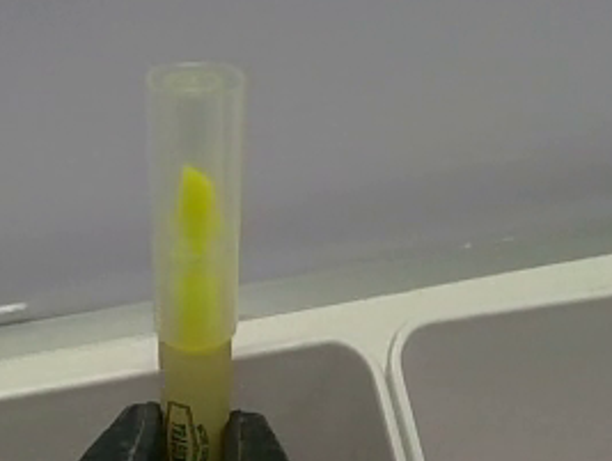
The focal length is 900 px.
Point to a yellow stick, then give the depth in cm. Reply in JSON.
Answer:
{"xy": [195, 292], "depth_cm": 12.5}

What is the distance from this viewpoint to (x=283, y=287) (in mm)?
375

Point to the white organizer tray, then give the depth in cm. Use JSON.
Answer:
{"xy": [404, 455], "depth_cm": 15.9}

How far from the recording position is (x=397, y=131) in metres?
0.364

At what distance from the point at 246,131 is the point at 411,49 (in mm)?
67

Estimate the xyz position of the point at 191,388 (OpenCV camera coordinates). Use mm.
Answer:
(-17, 24, 131)

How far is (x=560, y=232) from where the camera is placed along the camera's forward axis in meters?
0.413

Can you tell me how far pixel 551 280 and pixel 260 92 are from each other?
146mm

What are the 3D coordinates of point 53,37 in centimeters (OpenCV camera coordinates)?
(-8.2, -6.2, 29.1)

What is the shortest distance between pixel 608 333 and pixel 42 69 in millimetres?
201

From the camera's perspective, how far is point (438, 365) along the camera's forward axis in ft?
0.566

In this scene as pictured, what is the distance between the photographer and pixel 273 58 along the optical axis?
1.061 ft

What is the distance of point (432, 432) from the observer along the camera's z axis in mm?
178

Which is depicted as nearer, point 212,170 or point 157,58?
point 212,170

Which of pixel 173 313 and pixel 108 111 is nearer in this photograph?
pixel 173 313

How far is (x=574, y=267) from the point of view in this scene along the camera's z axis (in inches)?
15.25

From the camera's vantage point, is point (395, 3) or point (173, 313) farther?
point (395, 3)

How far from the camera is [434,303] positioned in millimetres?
365

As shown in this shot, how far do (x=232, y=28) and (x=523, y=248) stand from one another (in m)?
0.167
